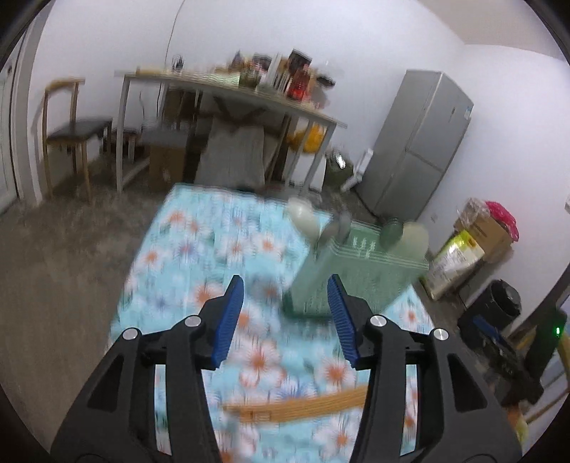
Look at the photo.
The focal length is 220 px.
Of the spot at pixel (110, 271) and the spot at pixel (244, 179), the lower depth value goes to the spot at pixel (110, 271).
The depth of the spot at pixel (220, 343) is 7 cm.
The z-distance from the camera to the spot at pixel (127, 233) is 86 cm.
The actual distance between the spot at pixel (185, 53) and the spot at pixel (295, 393) is close to 258 cm.
The distance of the spot at pixel (127, 233) from the spot at pixel (430, 283) is about 191 cm.
The distance between the lens and the spot at pixel (430, 283) is 130 cm.
